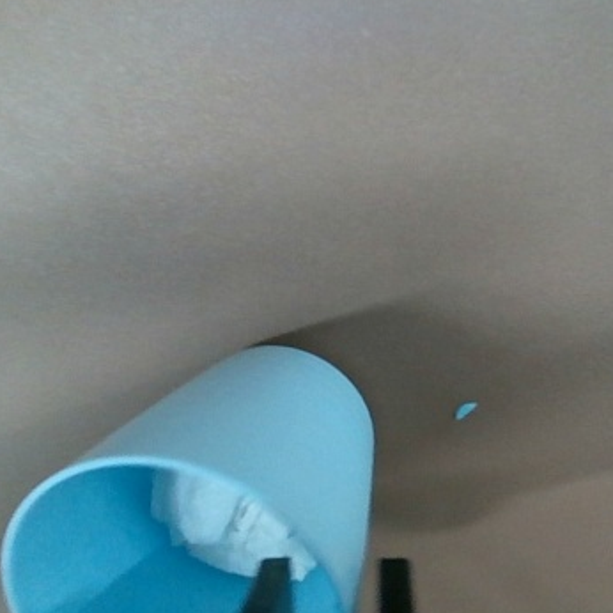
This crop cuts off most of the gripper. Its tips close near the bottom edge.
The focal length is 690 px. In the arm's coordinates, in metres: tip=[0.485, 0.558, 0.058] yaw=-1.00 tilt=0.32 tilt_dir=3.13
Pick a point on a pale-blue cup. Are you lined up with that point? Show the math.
Pale-blue cup: pixel (271, 424)
Going straight down, the gripper lands at: (334, 592)
Gap right in the picture ≈ -0.014 m
Gap up in the picture ≈ 0.043 m
Picture right, in the arm's axes = (cos(yaw), sin(yaw)) = (cos(-1.00), sin(-1.00)) = (0.540, -0.841)
Picture up, in the arm's axes = (-sin(yaw), cos(yaw)) = (0.841, 0.540)
Move = gap right · picture right + gap up · picture up = -0.014 · (0.540, -0.841) + 0.043 · (0.841, 0.540) = (0.029, 0.035) m
Goal = tip + move = (0.485, 0.558) + (0.029, 0.035) = (0.514, 0.593) m
Length of the move = √(0.029² + 0.035²) = 0.045 m
Lined up (within 0.02 m)? 0.045 ≥ 0.02, so no
